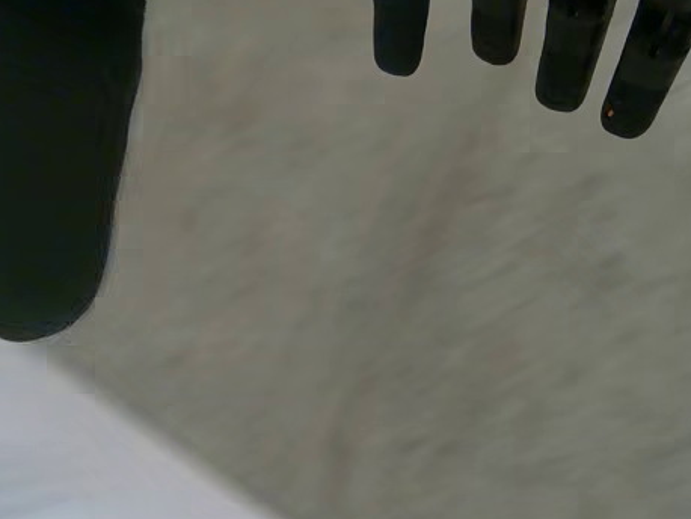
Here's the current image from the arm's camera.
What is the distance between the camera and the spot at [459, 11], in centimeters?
65.2 centimeters

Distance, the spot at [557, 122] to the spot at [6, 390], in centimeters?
67.9 centimeters

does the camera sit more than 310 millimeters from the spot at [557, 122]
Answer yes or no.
Yes

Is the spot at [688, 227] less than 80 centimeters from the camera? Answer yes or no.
Yes

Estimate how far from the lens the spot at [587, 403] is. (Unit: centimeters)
55.0 centimeters

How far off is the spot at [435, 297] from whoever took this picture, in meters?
0.624 meters

